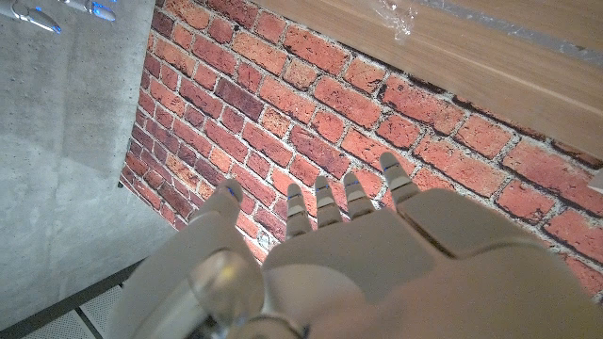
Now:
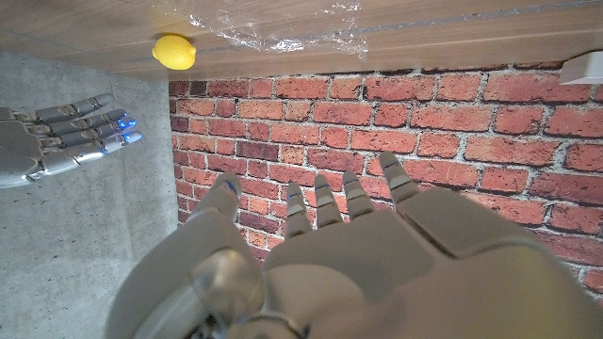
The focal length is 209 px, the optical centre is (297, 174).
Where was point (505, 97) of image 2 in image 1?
[524, 171]
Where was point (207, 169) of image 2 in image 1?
[177, 92]
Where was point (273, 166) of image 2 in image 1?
[250, 125]
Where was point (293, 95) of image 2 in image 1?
[302, 54]
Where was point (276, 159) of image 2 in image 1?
[256, 119]
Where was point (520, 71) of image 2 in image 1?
[555, 151]
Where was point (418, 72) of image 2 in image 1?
[449, 98]
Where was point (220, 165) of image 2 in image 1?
[193, 95]
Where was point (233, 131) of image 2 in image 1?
[219, 62]
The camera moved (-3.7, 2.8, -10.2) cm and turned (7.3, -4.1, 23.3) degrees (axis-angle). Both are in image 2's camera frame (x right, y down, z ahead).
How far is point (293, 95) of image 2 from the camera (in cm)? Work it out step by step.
Match in image 1: (302, 54)
Lens distortion: small, but non-square pixels can throw off triangulation
Depth by eye ≈ 70.2 cm
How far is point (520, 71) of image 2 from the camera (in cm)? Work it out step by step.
Match in image 1: (555, 151)
Lens distortion: small, but non-square pixels can throw off triangulation
Depth by eye ≈ 49.2 cm
